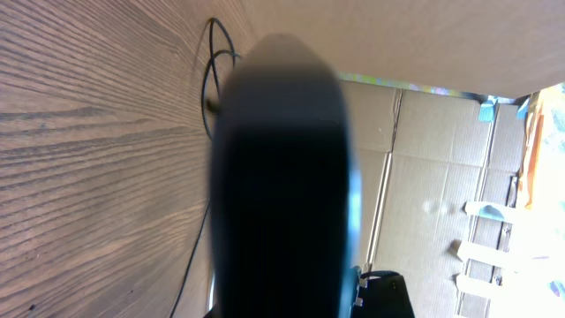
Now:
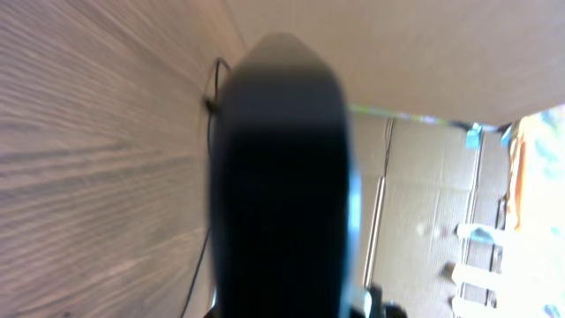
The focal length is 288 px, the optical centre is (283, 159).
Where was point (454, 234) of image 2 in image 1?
[462, 211]
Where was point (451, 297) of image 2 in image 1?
[456, 274]
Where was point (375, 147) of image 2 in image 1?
[382, 120]
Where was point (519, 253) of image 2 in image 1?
[528, 231]
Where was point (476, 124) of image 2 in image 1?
[490, 96]
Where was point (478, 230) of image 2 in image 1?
[487, 208]
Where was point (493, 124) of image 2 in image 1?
[508, 97]
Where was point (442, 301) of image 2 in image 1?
[447, 278]
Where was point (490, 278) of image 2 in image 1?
[496, 256]
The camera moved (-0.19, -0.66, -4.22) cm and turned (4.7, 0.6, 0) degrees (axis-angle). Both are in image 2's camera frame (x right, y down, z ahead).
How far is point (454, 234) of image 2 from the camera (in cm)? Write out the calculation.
Same point in image 1: (462, 211)
Lens distortion: small
Without the rotation = (462, 211) rotated by (-4.7, -0.6, 0) degrees = (461, 235)
Parallax in x = 461 - 454 = 7 px, too small to triangulate
Depth by eye: about 97.8 cm
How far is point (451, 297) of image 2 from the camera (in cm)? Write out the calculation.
Same point in image 1: (456, 274)
Lens distortion: small
Without the rotation = (456, 274) rotated by (-4.7, -0.6, 0) degrees = (458, 302)
Parallax in x = 458 - 451 = 7 px, too small to triangulate
Depth by eye: about 97.2 cm
